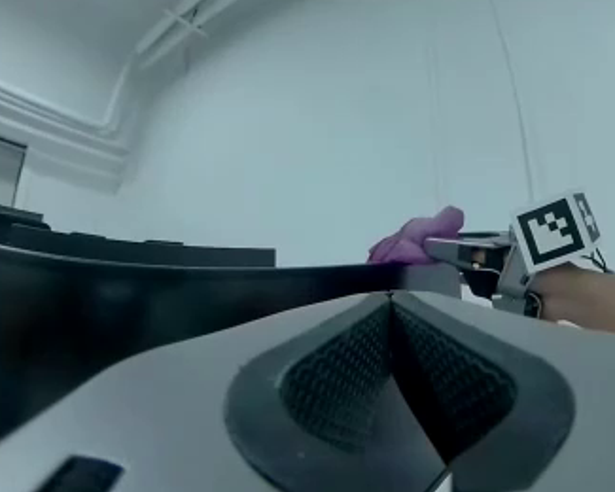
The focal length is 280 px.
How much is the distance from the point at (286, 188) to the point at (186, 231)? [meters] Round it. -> 1.0
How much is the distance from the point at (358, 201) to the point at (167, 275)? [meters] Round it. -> 1.1
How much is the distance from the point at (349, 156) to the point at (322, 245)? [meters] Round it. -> 0.4
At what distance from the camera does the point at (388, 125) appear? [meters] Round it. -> 1.1
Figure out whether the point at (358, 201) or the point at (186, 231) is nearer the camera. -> point at (358, 201)
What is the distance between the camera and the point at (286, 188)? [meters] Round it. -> 1.5
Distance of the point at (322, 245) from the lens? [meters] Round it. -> 1.3
